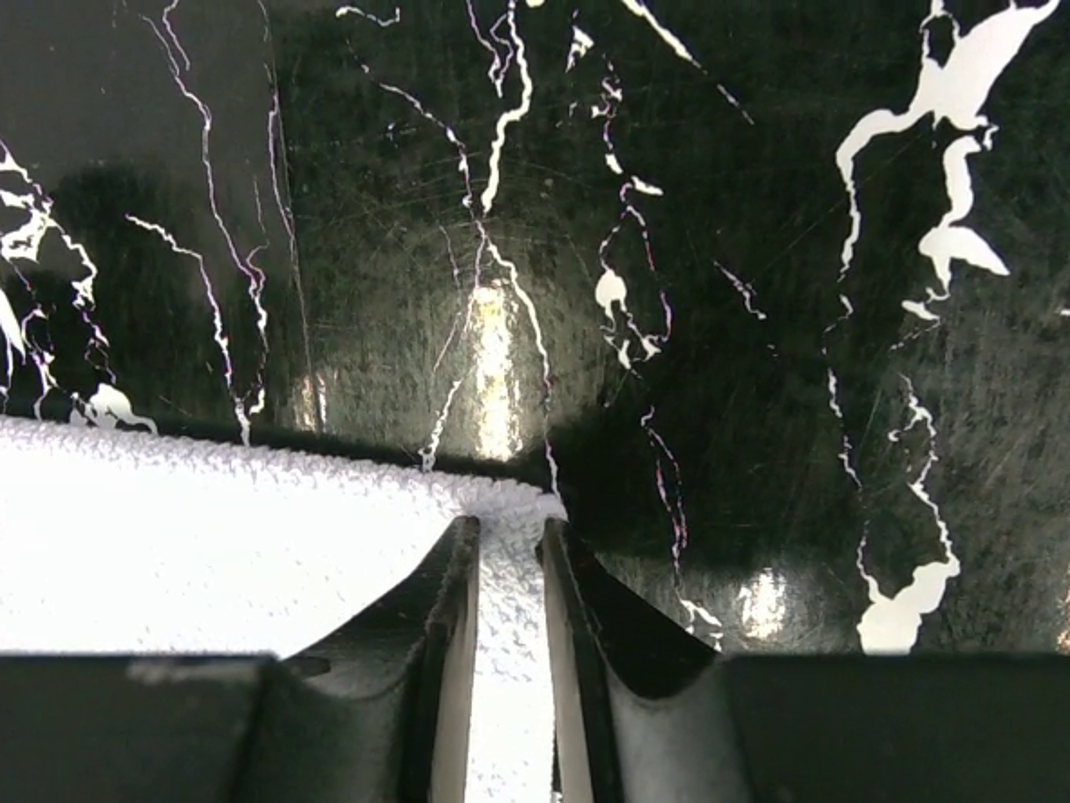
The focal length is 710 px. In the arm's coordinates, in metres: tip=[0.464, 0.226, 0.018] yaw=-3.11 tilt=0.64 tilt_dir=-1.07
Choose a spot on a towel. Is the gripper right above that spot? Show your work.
Towel: pixel (100, 541)
Spot straight below the gripper: (518, 524)
Gap right in the image ≈ -0.119 m
Gap up in the image ≈ -0.019 m
Image right, in the arm's axes = (cos(yaw), sin(yaw)) = (cos(-3.11), sin(-3.11)) = (-1.000, -0.032)
Image up, in the arm's axes = (-sin(yaw), cos(yaw)) = (0.032, -1.000)
Move = gap right × image right + gap up × image up = -0.119 × (-1.000, -0.032) + (-0.019) × (0.032, -1.000) = (0.118, 0.023) m
Target = tip + move = (0.464, 0.226) + (0.118, 0.023) = (0.582, 0.249) m
Distance to move = √(0.118² + 0.023²) = 0.120 m
Lined up (within 0.02 m)? 0.120 ≥ 0.02, so no
